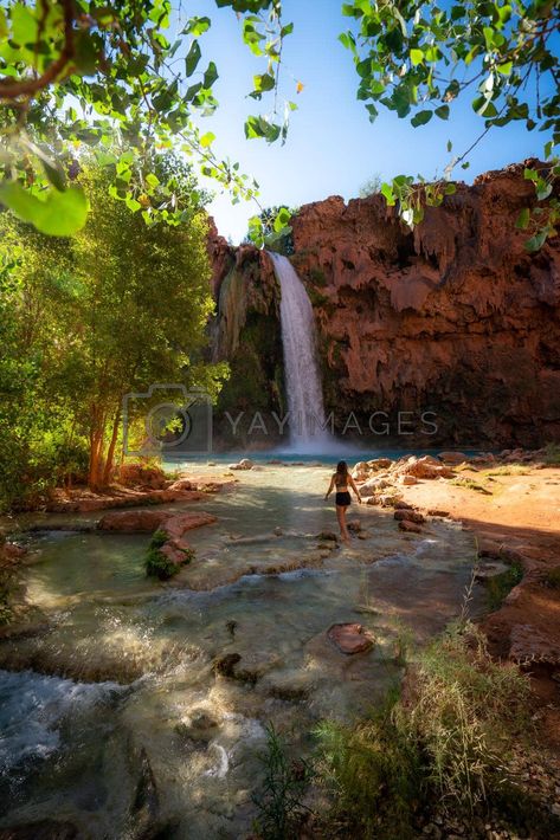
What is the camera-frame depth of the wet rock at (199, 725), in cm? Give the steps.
Edges: (209, 712), (186, 739)
True span parallel to the image plane ≈ 24.5 cm
Span in the image = √((209 − 186)² + (739 − 712)²) = 35 px
Focal length ≈ 440 px
Distance = focal length × true span / span in the image = 440 × 24.5 / 35 = 308.0 cm
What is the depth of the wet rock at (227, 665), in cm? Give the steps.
Edges: (213, 664), (239, 664)
True span parallel to the image plane ≈ 22.8 cm
Span in the image = 239 − 213 = 26 px
Distance = focal length × true span / span in the image = 440 × 22.8 / 26 = 385.8 cm
